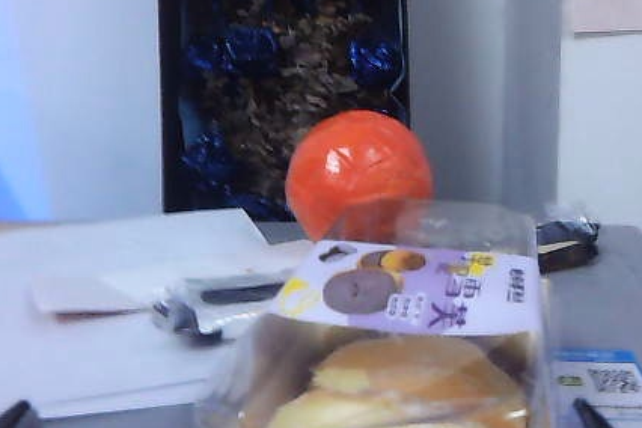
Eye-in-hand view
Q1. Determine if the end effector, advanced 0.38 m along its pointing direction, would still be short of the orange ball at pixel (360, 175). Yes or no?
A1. No

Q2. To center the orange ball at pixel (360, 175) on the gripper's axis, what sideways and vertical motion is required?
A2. Right: 0.002 m / down: 0.111 m

